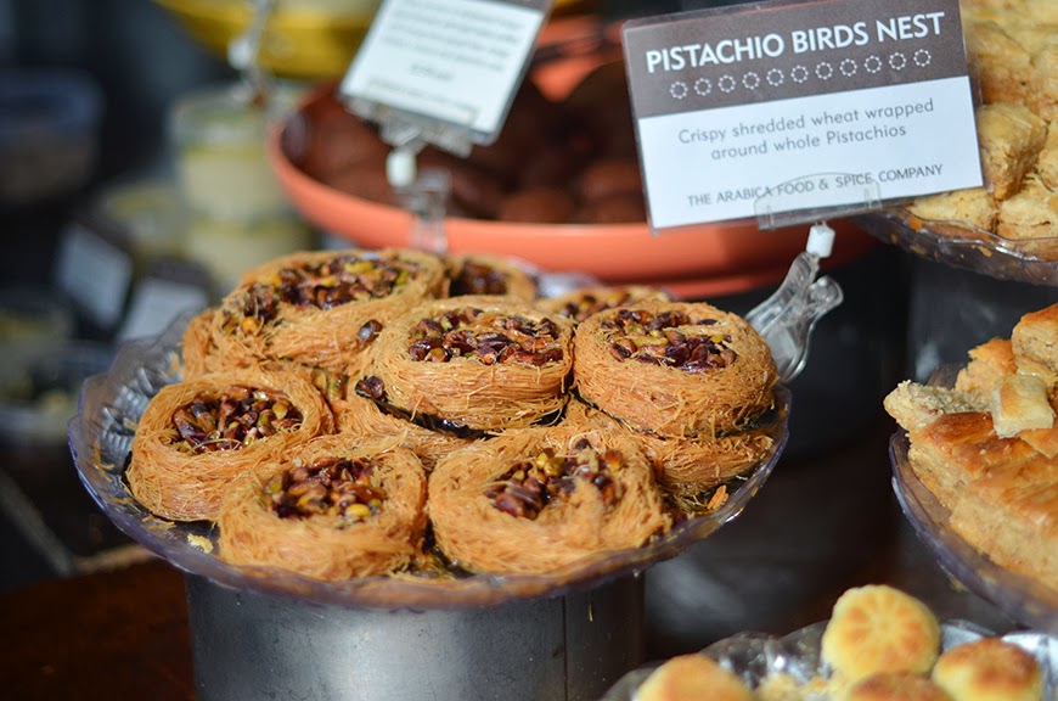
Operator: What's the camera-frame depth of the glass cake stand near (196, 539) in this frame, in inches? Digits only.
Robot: 25.4
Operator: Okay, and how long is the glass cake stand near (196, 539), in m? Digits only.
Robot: 0.242
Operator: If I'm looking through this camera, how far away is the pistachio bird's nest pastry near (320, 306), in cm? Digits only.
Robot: 73.9
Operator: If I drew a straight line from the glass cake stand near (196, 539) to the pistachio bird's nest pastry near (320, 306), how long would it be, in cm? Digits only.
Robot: 13.3
